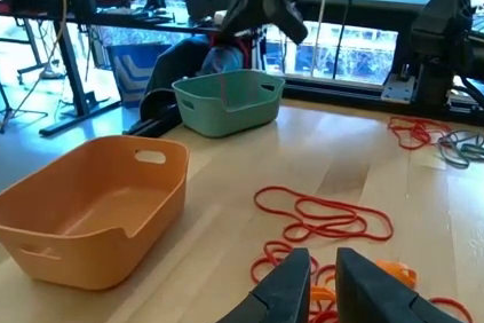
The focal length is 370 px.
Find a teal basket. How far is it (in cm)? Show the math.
Location: (224, 110)
Endpoints: (179, 112), (282, 94)
Span in pixels = √((282 - 179)² + (112 - 94)²) = 105 px
Actual span ≈ 15.1 cm
Depth = focal length · actual span / span in pixels = 370 · 15.1 / 105 = 53.2 cm
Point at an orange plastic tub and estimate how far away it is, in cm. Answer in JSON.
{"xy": [77, 220], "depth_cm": 33.3}
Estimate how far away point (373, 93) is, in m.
0.66
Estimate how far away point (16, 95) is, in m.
2.87
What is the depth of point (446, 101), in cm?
61.0
